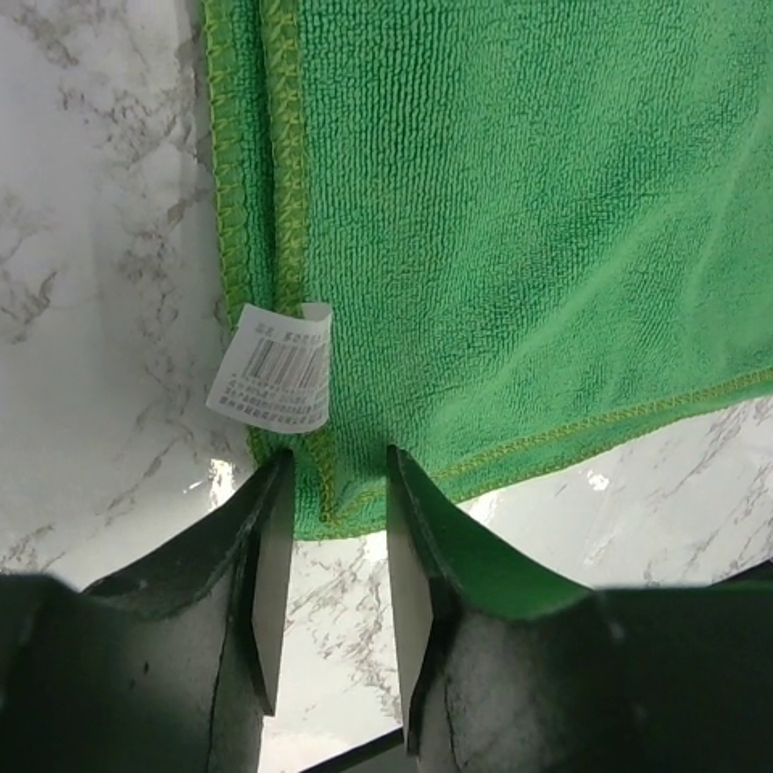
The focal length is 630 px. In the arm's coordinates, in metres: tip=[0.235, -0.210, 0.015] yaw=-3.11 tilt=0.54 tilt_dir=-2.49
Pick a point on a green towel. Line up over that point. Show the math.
Green towel: at (566, 216)
Spot straight below the gripper: (336, 466)
Error right in the picture ≈ 0.058 m
Error up in the picture ≈ 0.052 m
Picture right, in the arm's axes = (cos(yaw), sin(yaw)) = (cos(-3.11), sin(-3.11)) = (-1.000, -0.032)
Picture up, in the arm's axes = (-sin(yaw), cos(yaw)) = (0.032, -1.000)
Move = error right × picture right + error up × picture up = 0.058 × (-1.000, -0.032) + 0.052 × (0.032, -1.000) = (-0.056, -0.054) m
New position = tip + move = (0.235, -0.210) + (-0.056, -0.054) = (0.179, -0.264) m
Length of the move = √((-0.056)² + (-0.054)²) = 0.078 m
Lined up before moving (within 0.02 m)? 0.078 ≥ 0.02, so no
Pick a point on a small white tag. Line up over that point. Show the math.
Small white tag: at (272, 379)
Spot straight below the gripper: (336, 466)
Error right in the picture ≈ -0.016 m
Error up in the picture ≈ 0.033 m
Picture right, in the arm's axes = (cos(yaw), sin(yaw)) = (cos(-3.11), sin(-3.11)) = (-1.000, -0.032)
Picture up, in the arm's axes = (-sin(yaw), cos(yaw)) = (0.032, -1.000)
Move = error right × picture right + error up × picture up = -0.016 × (-1.000, -0.032) + 0.033 × (0.032, -1.000) = (0.017, -0.032) m
New position = tip + move = (0.235, -0.210) + (0.017, -0.032) = (0.252, -0.242) m
Length of the move = √(0.017² + (-0.032)²) = 0.036 m
Lined up before moving (within 0.02 m)? 0.036 ≥ 0.02, so no
